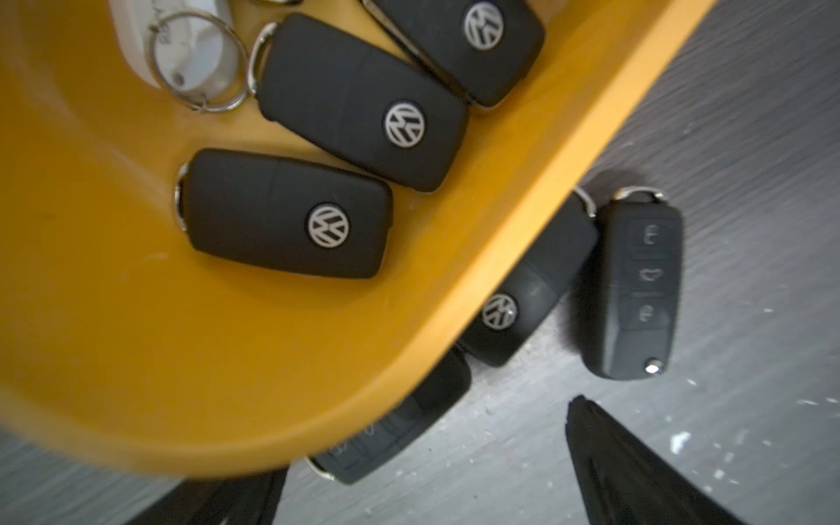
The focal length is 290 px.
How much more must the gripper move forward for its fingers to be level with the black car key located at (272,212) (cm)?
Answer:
2.3 centimeters
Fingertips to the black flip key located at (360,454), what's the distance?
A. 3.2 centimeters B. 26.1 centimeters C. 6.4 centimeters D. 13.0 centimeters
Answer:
A
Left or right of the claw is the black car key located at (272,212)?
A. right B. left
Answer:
B
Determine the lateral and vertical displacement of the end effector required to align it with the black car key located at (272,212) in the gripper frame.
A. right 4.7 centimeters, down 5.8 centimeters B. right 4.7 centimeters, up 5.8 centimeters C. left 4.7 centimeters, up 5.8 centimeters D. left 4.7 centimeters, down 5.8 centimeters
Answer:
C
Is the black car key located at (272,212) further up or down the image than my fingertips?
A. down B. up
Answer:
B
